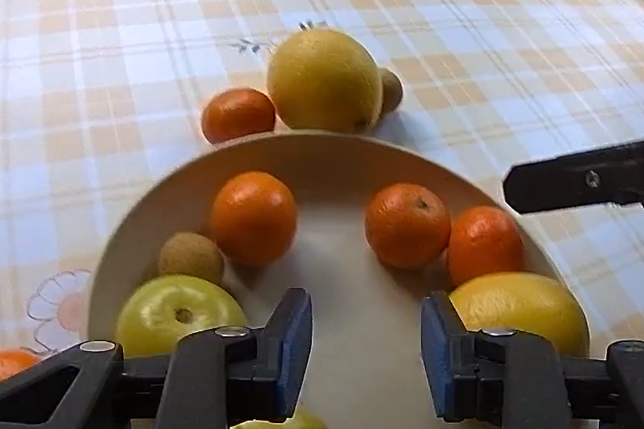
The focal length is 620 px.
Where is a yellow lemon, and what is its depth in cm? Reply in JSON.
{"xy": [527, 313], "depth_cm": 20.5}
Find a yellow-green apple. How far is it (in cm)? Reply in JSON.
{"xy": [179, 313], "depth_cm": 18.4}
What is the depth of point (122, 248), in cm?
21.6
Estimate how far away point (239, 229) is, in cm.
23.1
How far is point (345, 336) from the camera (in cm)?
23.9
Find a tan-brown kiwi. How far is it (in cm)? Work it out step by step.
Position in the image: (193, 257)
Edge pixels: (160, 250), (225, 262)
Apparent size = √((225 − 160)² + (262 − 250)²) = 66 px
Physical size ≈ 2.5 cm
Distance from the camera = focal length × physical size ÷ apparent size = 620 × 2.5 ÷ 66 = 23.5 cm
